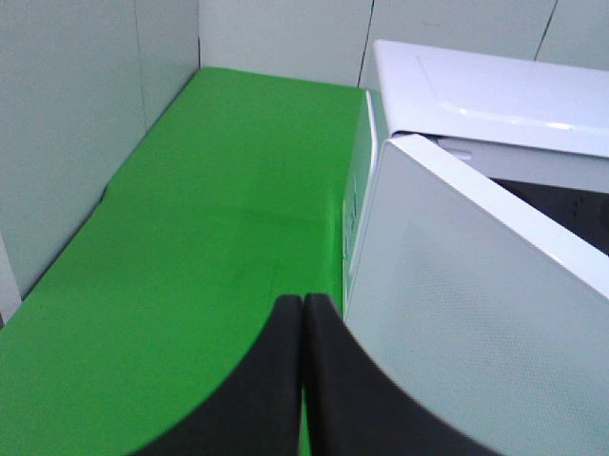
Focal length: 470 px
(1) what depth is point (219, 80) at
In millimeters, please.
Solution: 1086 millimeters.
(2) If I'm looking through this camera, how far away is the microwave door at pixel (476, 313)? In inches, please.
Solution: 11.6 inches.
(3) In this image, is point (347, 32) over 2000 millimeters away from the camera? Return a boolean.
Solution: False
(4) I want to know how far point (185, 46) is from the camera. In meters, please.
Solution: 0.959 meters.
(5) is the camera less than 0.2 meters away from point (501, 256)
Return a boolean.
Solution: False
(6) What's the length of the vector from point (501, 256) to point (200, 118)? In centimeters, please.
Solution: 75.0 centimeters.
